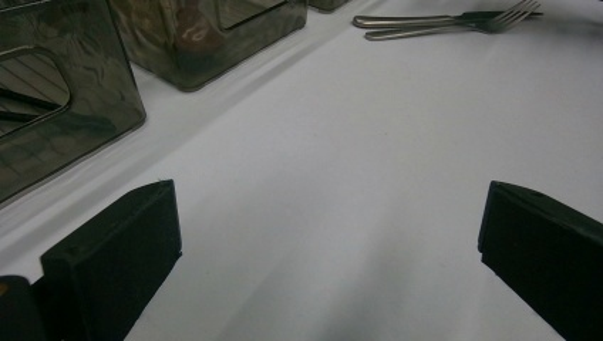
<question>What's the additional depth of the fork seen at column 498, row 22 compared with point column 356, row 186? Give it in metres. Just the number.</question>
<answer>0.146</answer>
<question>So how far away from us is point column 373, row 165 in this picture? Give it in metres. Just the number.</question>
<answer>0.186</answer>
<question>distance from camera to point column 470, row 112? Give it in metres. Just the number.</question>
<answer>0.228</answer>
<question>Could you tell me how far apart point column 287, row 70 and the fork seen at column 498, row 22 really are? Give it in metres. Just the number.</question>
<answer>0.243</answer>
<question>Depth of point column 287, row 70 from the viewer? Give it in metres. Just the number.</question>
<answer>0.244</answer>
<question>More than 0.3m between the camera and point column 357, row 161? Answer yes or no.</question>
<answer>no</answer>
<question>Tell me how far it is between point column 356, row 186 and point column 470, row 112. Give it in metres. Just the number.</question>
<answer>0.120</answer>
